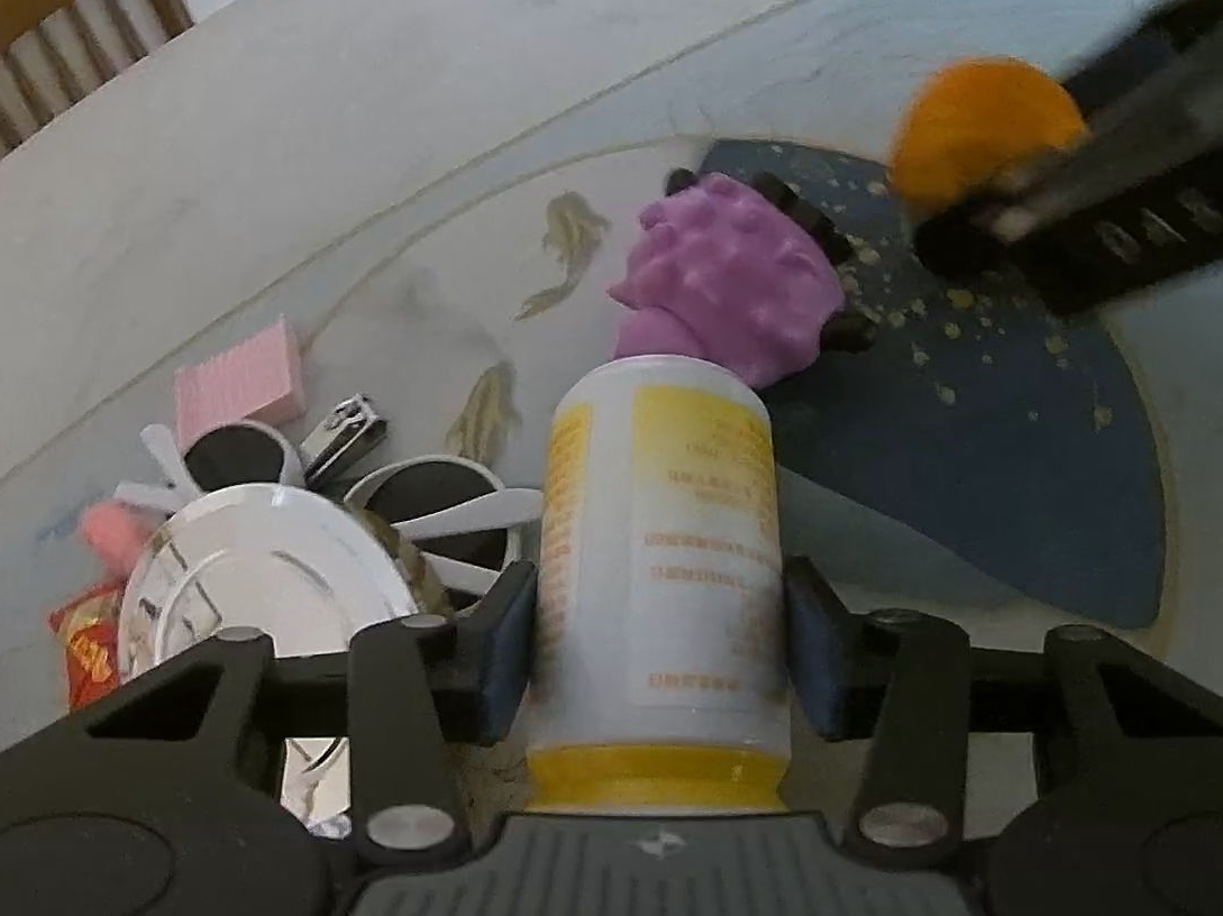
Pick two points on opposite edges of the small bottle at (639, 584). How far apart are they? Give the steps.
True span: about 3.9 cm
Edges: (540, 584), (779, 584)
Apparent span = 779 - 540 = 239 px
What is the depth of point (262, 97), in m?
0.35
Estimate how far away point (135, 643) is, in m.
0.14
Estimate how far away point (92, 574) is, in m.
0.21
